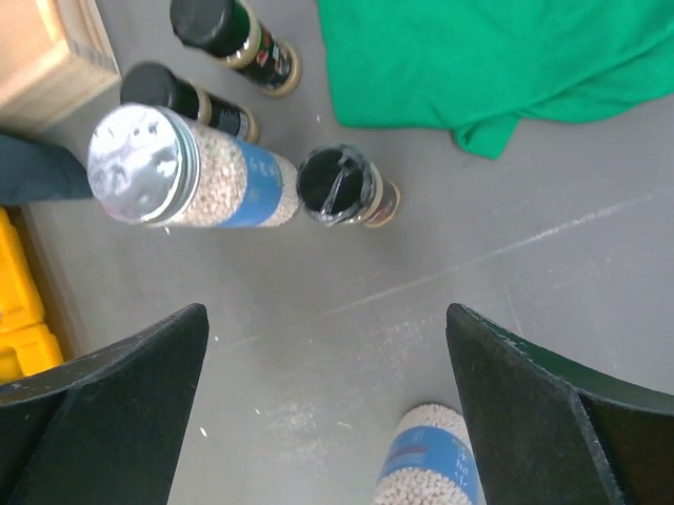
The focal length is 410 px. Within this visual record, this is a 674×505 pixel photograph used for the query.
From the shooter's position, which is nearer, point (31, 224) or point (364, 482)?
point (364, 482)

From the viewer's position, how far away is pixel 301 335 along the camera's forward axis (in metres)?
0.338

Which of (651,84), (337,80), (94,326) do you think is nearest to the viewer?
(651,84)

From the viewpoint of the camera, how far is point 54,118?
15.47 inches

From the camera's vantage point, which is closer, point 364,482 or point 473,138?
point 473,138

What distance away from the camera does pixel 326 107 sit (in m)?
0.318

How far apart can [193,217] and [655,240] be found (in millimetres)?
281

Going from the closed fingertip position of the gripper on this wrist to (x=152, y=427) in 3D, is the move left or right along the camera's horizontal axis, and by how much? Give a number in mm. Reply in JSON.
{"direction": "left", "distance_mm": 44}

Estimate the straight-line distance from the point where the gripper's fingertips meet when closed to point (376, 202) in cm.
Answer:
10.3

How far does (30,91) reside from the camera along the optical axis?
1.136 feet

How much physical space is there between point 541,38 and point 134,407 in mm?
295

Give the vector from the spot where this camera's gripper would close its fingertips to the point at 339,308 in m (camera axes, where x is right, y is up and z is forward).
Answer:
(0.006, -0.021, 0.177)

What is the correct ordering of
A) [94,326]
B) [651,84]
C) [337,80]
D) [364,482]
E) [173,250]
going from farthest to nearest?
[94,326]
[173,250]
[364,482]
[337,80]
[651,84]

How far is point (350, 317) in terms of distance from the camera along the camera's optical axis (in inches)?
12.77

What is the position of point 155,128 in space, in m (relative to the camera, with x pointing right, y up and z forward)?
(-0.084, 0.059, 0.189)

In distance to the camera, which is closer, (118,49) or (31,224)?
(118,49)

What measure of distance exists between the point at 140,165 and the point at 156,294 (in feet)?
0.705

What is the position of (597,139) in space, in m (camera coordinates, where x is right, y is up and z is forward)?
(0.169, 0.076, 0.264)

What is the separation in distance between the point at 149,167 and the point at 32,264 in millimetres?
329

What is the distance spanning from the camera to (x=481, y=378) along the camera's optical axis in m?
0.111

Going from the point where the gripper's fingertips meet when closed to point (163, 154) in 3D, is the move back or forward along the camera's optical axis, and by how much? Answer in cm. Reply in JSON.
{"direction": "forward", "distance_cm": 4.0}

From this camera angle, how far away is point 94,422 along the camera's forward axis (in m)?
0.081

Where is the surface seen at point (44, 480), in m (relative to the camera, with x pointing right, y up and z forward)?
(-0.049, -0.037, 0.068)

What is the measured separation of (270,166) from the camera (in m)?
0.275

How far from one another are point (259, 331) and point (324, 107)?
7.48 inches

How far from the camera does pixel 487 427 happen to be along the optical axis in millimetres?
107

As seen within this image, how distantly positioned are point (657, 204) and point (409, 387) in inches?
8.12
